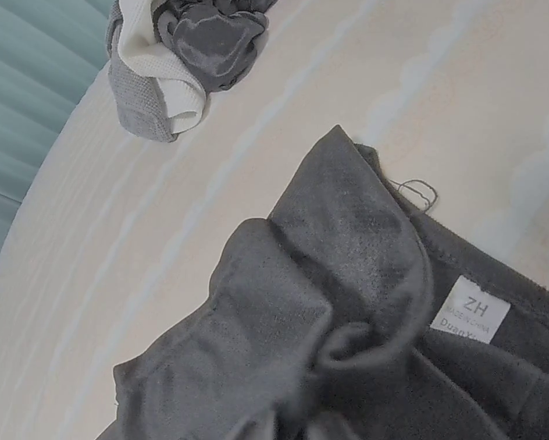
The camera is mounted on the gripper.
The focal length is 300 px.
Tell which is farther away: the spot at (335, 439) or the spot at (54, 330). The spot at (54, 330).
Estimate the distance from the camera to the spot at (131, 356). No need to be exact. 0.18 metres.
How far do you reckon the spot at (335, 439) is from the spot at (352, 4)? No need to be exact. 0.26 metres.
